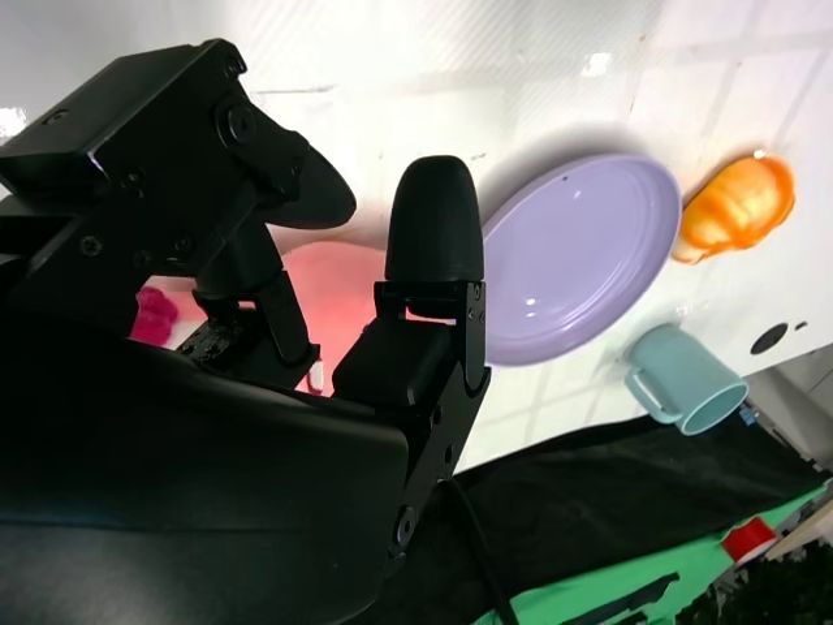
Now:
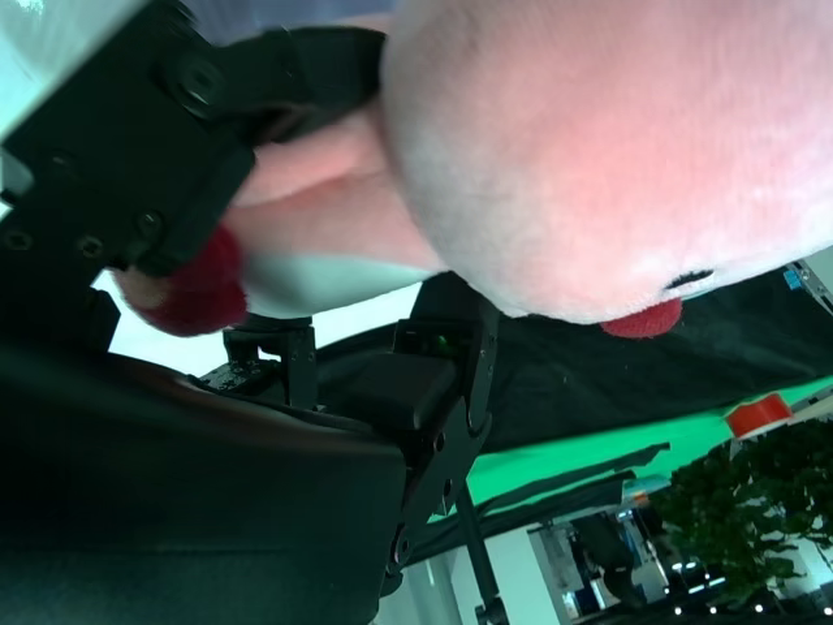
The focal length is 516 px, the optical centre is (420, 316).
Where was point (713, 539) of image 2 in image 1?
out of view
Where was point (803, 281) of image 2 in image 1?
[756, 418]
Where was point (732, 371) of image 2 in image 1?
[719, 498]
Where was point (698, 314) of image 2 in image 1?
[683, 450]
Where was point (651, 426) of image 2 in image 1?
[662, 554]
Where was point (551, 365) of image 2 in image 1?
[570, 502]
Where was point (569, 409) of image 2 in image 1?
[592, 542]
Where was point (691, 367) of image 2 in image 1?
[686, 497]
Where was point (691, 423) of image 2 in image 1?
[695, 550]
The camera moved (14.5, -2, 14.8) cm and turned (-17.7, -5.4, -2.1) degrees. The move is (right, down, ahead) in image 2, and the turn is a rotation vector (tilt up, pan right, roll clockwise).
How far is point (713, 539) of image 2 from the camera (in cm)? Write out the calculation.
Match in image 1: out of view, so can't triangulate
Depth ≈ 311.6 cm
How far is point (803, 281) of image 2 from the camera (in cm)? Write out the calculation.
Match in image 1: (756, 418)
Lens distortion: small
Corrected for the turn = (756, 418) rotated by (17.7, 5.4, 2.1) degrees = (822, 272)
Shift in x = 822 − 803 = 19 px
Pixels from centre = 822 − 420 = 402 px
Depth = (focal length × move right − pixels from centre × move ahead) / shift = (516 × 14.5 − 402 × 14.8) / 19 = (7482 − 5949.6) / 19 = 1532.4 / 19 = 80.7 cm
